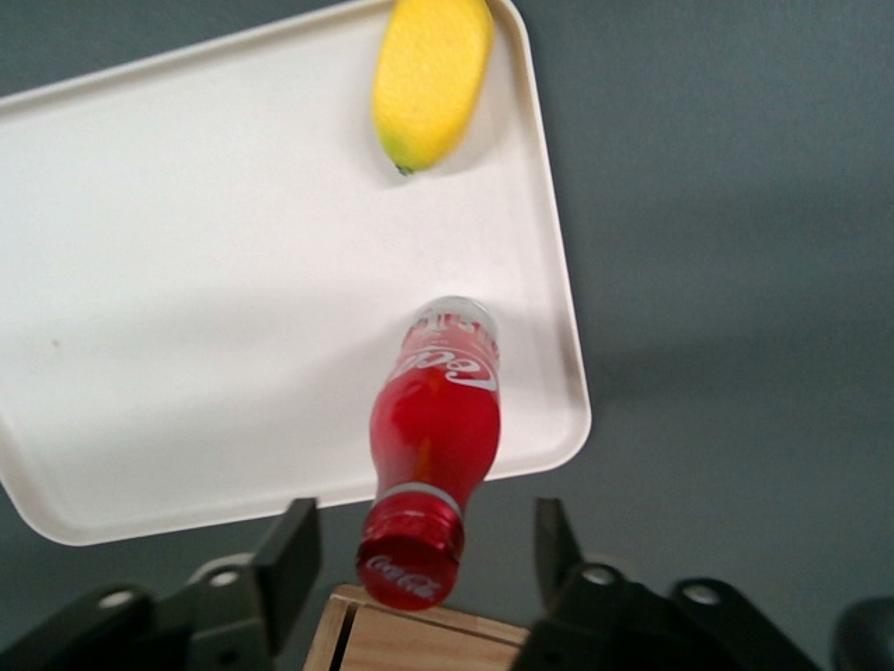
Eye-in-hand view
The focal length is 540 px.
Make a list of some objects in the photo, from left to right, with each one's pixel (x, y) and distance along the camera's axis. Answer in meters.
- white tray: [214, 264], 0.300 m
- wooden box: [355, 632], 0.334 m
- yellow mango: [433, 55], 0.228 m
- red coca-cola bottle: [435, 421], 0.182 m

